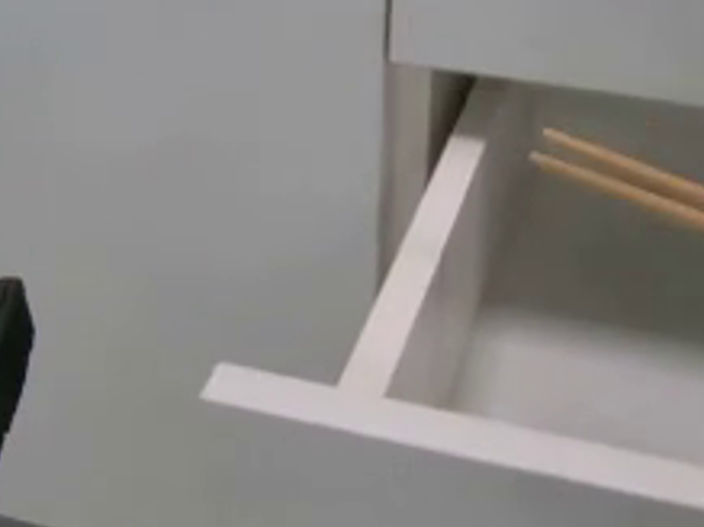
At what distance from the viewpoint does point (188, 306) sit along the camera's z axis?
0.62 meters

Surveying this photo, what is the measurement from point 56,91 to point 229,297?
0.14 m

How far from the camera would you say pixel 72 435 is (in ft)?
2.35

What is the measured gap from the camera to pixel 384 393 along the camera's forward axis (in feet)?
1.29

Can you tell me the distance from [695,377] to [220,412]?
34.4 cm

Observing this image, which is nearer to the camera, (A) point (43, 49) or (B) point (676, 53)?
(B) point (676, 53)

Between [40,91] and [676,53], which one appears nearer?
[676,53]

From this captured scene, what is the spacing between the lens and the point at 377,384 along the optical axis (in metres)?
0.40

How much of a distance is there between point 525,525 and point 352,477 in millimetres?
56

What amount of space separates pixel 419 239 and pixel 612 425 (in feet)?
0.57

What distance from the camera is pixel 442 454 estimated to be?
316mm

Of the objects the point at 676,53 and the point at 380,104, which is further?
the point at 380,104

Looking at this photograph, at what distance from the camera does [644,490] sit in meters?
0.30

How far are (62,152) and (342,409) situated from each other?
0.32 metres

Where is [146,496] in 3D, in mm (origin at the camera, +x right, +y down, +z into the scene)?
(-145, 165, 734)

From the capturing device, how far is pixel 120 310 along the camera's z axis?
0.64 meters

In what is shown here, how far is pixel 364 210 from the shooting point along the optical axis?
55.4 cm

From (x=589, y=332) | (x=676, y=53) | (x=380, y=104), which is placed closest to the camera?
(x=676, y=53)

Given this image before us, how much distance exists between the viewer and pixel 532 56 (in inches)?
19.16

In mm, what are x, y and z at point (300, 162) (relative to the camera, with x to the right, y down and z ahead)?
(-26, -50, 549)

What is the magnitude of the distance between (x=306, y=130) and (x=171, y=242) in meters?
0.12

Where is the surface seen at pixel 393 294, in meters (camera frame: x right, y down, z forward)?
(0.017, 0.014, 0.435)

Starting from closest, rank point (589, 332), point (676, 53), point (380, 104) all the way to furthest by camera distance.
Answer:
point (676, 53), point (380, 104), point (589, 332)
